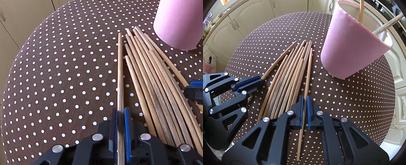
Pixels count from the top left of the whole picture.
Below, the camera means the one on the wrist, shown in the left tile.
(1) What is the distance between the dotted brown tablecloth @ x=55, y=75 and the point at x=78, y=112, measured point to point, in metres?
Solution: 0.057 m
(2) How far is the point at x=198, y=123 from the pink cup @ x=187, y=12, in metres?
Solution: 0.130 m
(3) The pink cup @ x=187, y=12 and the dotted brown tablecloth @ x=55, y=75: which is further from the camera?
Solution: the dotted brown tablecloth
